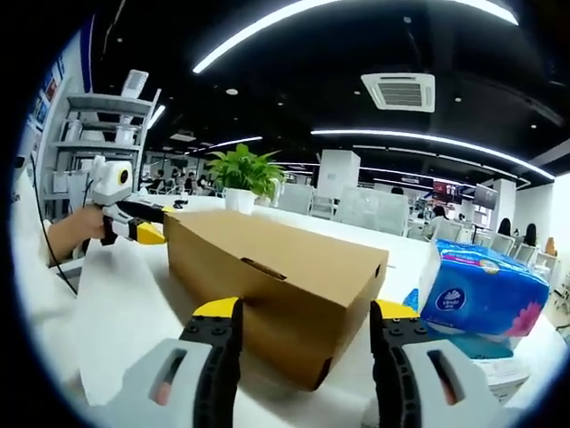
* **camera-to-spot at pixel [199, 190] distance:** 175.5 inches
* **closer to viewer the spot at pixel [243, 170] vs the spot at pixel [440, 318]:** the spot at pixel [440, 318]
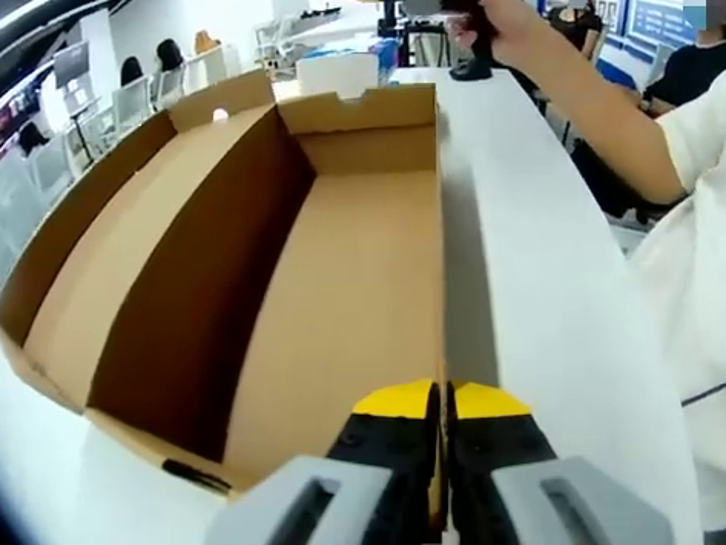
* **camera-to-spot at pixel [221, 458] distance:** 6.1 inches
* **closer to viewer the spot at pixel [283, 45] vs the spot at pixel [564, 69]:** the spot at pixel [564, 69]
